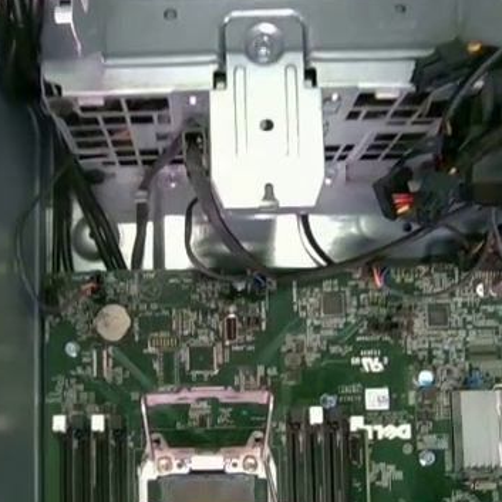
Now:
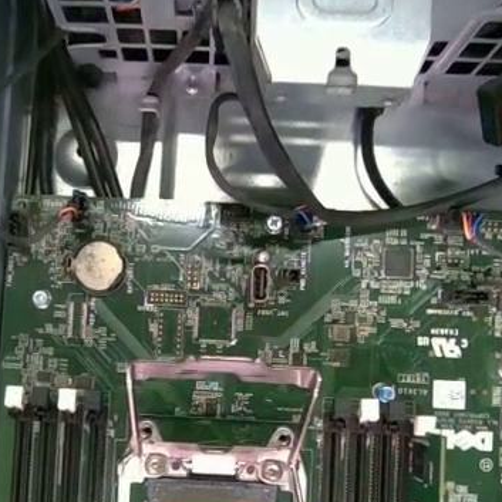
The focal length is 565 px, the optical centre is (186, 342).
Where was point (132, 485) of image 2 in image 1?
[149, 482]
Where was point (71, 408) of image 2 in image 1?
[101, 429]
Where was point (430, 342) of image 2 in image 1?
[360, 361]
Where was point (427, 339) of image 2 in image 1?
[358, 359]
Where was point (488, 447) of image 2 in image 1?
[408, 435]
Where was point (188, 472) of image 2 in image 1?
[189, 469]
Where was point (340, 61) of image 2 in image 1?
[267, 192]
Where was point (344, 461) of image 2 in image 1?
[303, 453]
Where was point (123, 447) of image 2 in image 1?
[140, 454]
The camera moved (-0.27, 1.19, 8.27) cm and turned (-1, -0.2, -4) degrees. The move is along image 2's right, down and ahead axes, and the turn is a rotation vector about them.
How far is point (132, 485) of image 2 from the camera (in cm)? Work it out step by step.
Same point in image 1: (149, 482)
Lens distortion: small
With the camera's turn undone = (149, 482) rotated by (1, 0.2, 4) degrees = (142, 469)
Shift in y = 469 − 485 = -16 px
Pixels from centre = 469 − 342 = 127 px
Depth = (focal length × move down − pixels from centre × move ahead) / shift = (565 × 1.19 − 127 × 8.27) / (-16) = (672.35 − 1050.29) / (-16) = -377.94 / (-16) = 23.6 cm
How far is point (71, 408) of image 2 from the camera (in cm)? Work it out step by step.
Same point in image 1: (101, 429)
Lens distortion: small
With the camera's turn undone = (101, 429) rotated by (1, 0.2, 4) degrees = (98, 413)
Shift in x = 98 − 71 = 27 px
Pixels from centre = 98 − 186 = -88 px
Depth = (focal length × move right − pixels from centre × move ahead) / shift = (565 × (-0.27) − (-88) × 8.27) / 27 = (-152.55 − (-727.76)) / 27 = 575.21 / 27 = 21.3 cm
